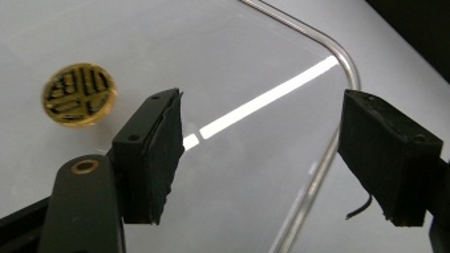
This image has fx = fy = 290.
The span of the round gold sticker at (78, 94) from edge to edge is 3.2 cm.
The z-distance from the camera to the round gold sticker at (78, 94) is 13.5 cm.
